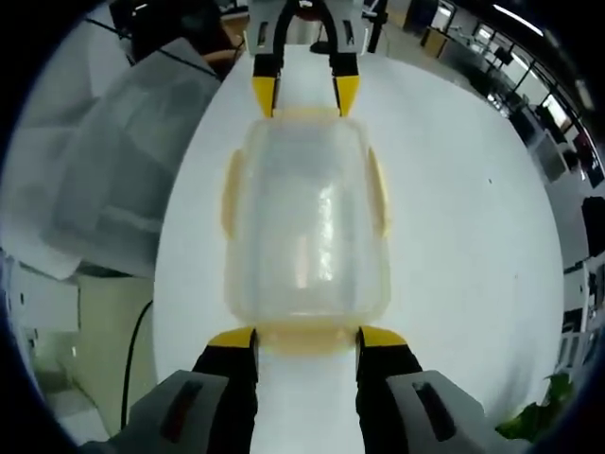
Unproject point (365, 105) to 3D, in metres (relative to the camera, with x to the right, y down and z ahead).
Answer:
(0.113, -0.240, 0.310)

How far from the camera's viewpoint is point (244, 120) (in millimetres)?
283

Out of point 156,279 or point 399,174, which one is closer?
point 156,279

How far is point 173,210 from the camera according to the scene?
9.07 inches

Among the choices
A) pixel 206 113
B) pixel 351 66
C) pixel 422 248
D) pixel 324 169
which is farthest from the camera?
pixel 206 113

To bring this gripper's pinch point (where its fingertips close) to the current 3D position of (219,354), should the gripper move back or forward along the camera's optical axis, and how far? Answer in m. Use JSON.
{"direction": "back", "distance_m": 0.056}

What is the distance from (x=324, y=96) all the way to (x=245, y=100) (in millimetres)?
149

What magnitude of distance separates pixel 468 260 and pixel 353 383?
23.6cm

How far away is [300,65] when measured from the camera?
35.8 centimetres

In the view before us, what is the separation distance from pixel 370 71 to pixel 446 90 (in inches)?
11.83

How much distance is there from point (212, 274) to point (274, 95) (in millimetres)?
200

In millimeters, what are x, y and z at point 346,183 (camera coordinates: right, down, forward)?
(41, -49, 191)

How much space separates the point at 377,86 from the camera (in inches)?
13.50

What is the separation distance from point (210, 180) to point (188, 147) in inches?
3.71

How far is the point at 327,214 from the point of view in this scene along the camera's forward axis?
18.1 centimetres

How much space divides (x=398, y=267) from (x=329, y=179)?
13.2 centimetres

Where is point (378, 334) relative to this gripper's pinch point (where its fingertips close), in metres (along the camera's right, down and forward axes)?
(0.027, -0.002, -0.038)

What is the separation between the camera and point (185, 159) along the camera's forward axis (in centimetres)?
25.6

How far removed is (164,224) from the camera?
0.224 m

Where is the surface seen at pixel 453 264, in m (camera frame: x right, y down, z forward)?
(0.207, 0.045, 0.222)

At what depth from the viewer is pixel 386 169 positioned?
0.262 m

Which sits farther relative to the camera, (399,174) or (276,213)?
(399,174)

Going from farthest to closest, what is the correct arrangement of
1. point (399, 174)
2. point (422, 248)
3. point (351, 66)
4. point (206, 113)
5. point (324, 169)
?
point (206, 113), point (399, 174), point (422, 248), point (324, 169), point (351, 66)

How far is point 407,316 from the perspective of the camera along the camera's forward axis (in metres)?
0.201

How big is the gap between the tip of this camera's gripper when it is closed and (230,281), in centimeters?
12.1

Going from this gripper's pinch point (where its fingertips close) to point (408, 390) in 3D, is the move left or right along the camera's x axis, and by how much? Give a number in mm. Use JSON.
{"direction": "right", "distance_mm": 24}

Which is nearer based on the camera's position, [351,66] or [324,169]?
[351,66]
